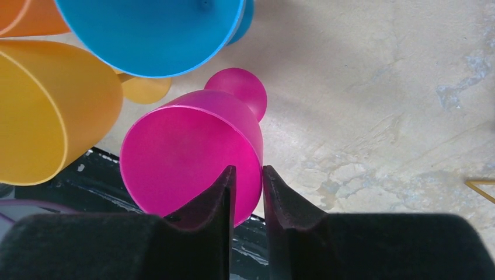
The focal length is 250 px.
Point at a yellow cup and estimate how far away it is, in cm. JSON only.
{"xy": [60, 88], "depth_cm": 13.4}
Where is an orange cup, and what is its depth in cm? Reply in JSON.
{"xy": [30, 17], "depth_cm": 11.8}
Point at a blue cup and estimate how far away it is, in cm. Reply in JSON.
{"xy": [155, 38], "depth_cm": 14.9}
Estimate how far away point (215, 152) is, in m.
0.207
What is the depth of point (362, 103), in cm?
28.4
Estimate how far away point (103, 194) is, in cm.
35.3
